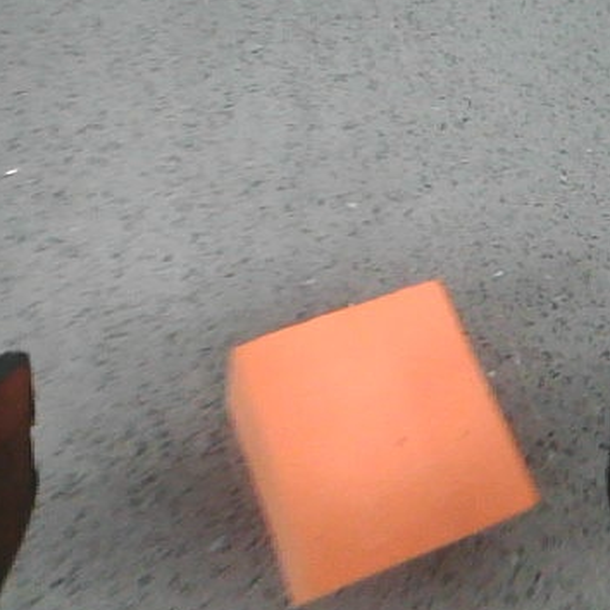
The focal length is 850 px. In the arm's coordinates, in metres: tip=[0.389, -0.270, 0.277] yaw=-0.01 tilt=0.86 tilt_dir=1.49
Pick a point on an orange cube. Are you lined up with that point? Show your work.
Orange cube: at (383, 455)
Going straight down, the gripper lands at: (254, 574)
Error right in the picture ≈ 0.026 m
Error up in the picture ≈ 0.020 m
Picture right, in the arm's axes = (cos(yaw), sin(yaw)) = (cos(-0.01), sin(-0.01)) = (1.000, -0.010)
Picture up, in the arm's axes = (-sin(yaw), cos(yaw)) = (0.010, 1.000)
Move = error right * picture right + error up * picture up = 0.026 * (1.000, -0.010) + 0.020 * (0.010, 1.000) = (0.026, 0.020) m
Goal = tip + move = (0.389, -0.270) + (0.026, 0.020) = (0.415, -0.250) m
Length of the move = sqrt(0.026^2 + 0.020^2) = 0.033 m
Lined up (within 0.02 m)? 0.033 >= 0.02, so no
